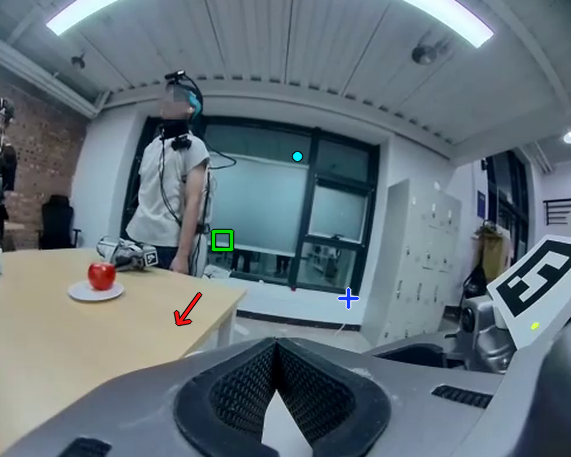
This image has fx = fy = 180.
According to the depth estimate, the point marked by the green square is 2.21m from the camera.
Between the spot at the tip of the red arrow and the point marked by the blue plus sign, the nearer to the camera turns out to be the spot at the tip of the red arrow.
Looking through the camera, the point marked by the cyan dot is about 2.36m away.
